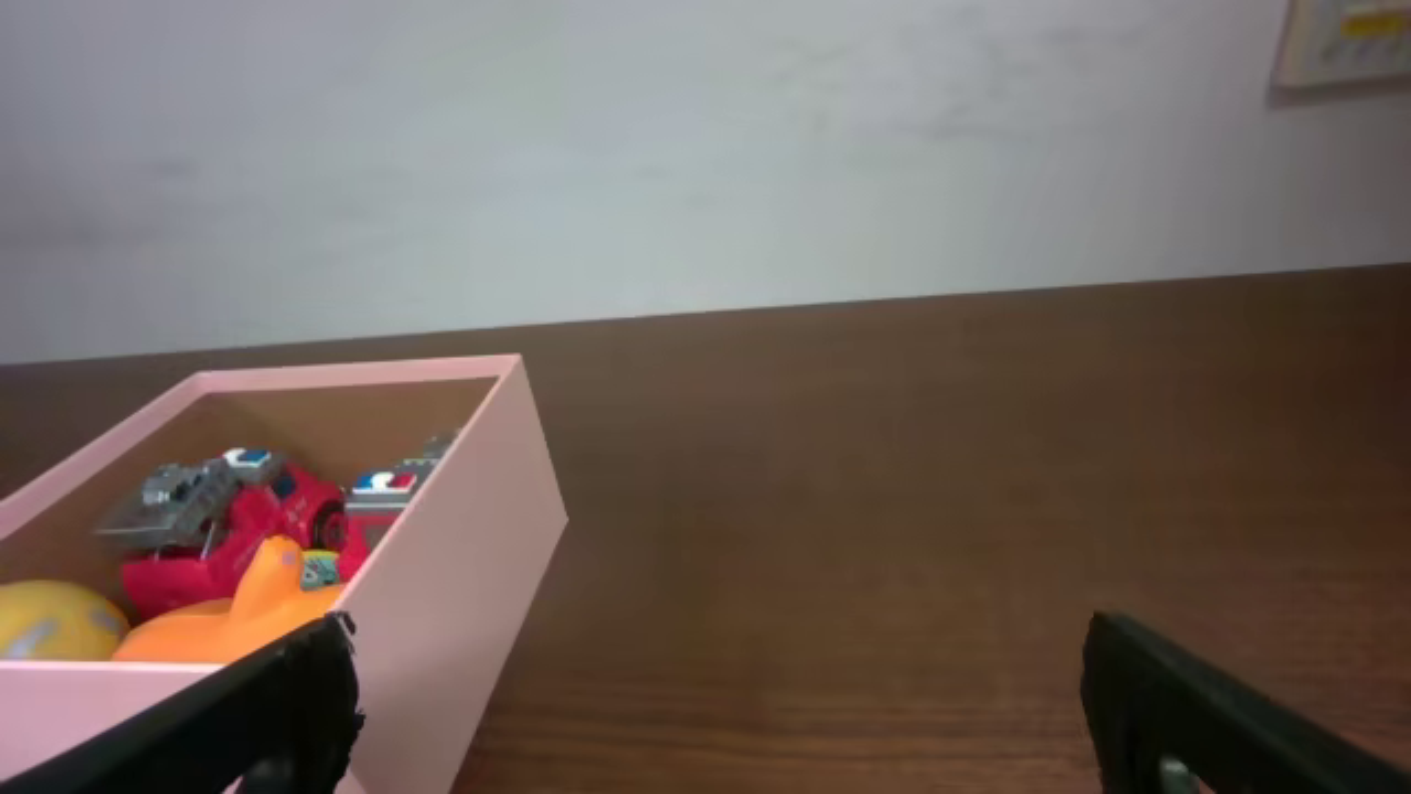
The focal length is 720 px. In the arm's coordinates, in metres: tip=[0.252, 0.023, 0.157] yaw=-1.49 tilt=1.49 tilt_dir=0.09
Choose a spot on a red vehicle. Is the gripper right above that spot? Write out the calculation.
Red vehicle: at (199, 521)
Spot straight below the gripper: below the image
Offset right in the image ≈ -0.241 m
Offset up in the image ≈ 0.182 m
Image right, in the arm's axes = (cos(yaw), sin(yaw)) = (cos(-1.49), sin(-1.49)) = (0.081, -0.997)
Image up, in the arm's axes = (-sin(yaw), cos(yaw)) = (0.997, 0.081)
Move = offset right * image right + offset up * image up = -0.241 * (0.081, -0.997) + 0.182 * (0.997, 0.081) = (0.162, 0.255) m
New position = tip + move = (0.252, 0.023) + (0.162, 0.255) = (0.414, 0.278) m
Length of the move = sqrt(0.162^2 + 0.255^2) = 0.302 m
Lined up (within 0.02 m)? 0.302 >= 0.02, so no
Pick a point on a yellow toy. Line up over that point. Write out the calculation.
Yellow toy: at (60, 625)
Spot straight below the gripper: below the image
Offset right in the image ≈ -0.244 m
Offset up in the image ≈ 0.113 m
Image right, in the arm's axes = (cos(yaw), sin(yaw)) = (cos(-1.49), sin(-1.49)) = (0.081, -0.997)
Image up, in the arm's axes = (-sin(yaw), cos(yaw)) = (0.997, 0.081)
Move = offset right * image right + offset up * image up = -0.244 * (0.081, -0.997) + 0.113 * (0.997, 0.081) = (0.093, 0.252) m
New position = tip + move = (0.252, 0.023) + (0.093, 0.252) = (0.345, 0.275) m
Length of the move = sqrt(0.093^2 + 0.252^2) = 0.269 m
Lined up before moving (within 0.02 m)? 0.269 >= 0.02, so no
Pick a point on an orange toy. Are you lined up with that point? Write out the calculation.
Orange toy: at (217, 629)
Spot straight below the gripper: below the image
Offset right in the image ≈ -0.208 m
Offset up in the image ≈ 0.131 m
Image right, in the arm's axes = (cos(yaw), sin(yaw)) = (cos(-1.49), sin(-1.49)) = (0.081, -0.997)
Image up, in the arm's axes = (-sin(yaw), cos(yaw)) = (0.997, 0.081)
Move = offset right * image right + offset up * image up = -0.208 * (0.081, -0.997) + 0.131 * (0.997, 0.081) = (0.114, 0.218) m
New position = tip + move = (0.252, 0.023) + (0.114, 0.218) = (0.366, 0.241) m
Length of the move = sqrt(0.114^2 + 0.218^2) = 0.246 m
Lined up (within 0.02 m)? 0.246 >= 0.02, so no
